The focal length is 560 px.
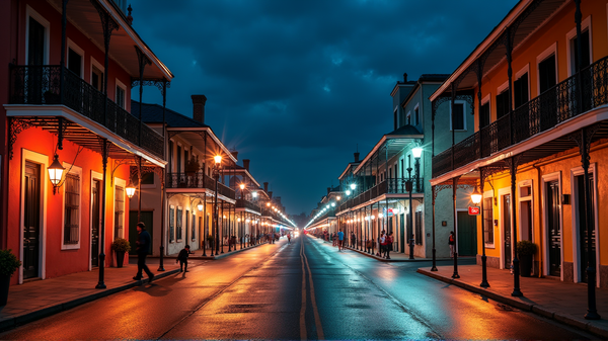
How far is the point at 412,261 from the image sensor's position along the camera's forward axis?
28.2 metres

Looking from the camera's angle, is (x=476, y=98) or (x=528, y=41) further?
(x=476, y=98)

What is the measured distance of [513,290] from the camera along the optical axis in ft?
42.6

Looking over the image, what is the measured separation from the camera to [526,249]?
55.9 feet

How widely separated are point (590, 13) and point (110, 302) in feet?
42.4

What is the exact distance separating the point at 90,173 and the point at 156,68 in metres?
4.73

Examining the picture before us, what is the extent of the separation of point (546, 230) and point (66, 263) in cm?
1460

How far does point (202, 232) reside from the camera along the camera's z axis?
42.7m

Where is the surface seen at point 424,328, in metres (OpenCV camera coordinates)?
(1.82, 2.39, 8.41)

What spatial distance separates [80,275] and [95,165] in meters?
4.28

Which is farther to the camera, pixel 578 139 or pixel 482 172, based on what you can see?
pixel 482 172

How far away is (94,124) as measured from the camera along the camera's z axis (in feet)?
47.3

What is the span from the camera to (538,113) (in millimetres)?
13344

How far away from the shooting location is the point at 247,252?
1635 inches

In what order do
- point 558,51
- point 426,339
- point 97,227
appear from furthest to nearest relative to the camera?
point 97,227 > point 558,51 > point 426,339

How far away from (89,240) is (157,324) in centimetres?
1139

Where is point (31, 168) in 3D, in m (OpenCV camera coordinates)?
(-7.28, -0.05, 14.88)

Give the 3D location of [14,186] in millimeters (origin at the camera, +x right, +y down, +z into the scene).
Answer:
(-7042, 395, 13539)

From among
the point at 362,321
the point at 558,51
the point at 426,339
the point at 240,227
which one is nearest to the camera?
the point at 426,339

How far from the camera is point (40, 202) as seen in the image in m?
15.3

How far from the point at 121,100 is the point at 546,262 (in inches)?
644

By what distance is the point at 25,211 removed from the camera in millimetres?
14461
